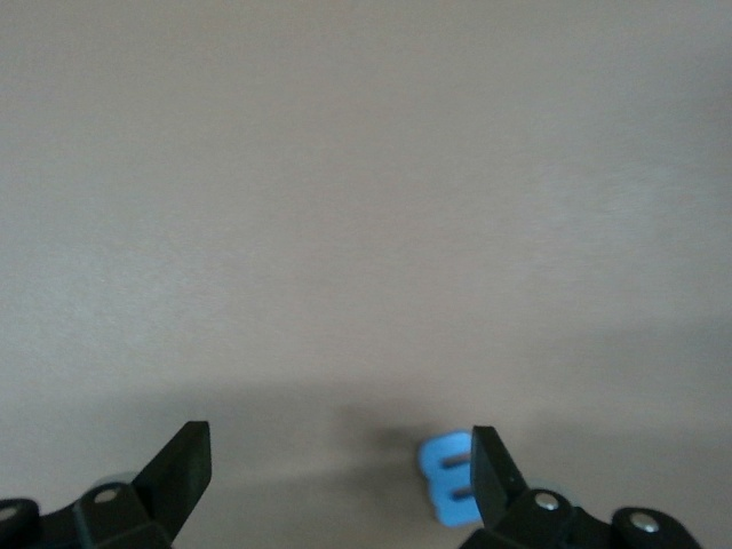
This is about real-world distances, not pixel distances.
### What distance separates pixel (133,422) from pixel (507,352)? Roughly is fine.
18 cm

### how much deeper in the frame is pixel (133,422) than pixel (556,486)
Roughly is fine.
3 cm

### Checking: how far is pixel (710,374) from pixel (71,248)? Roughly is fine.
30 cm

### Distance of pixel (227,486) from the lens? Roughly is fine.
21 cm

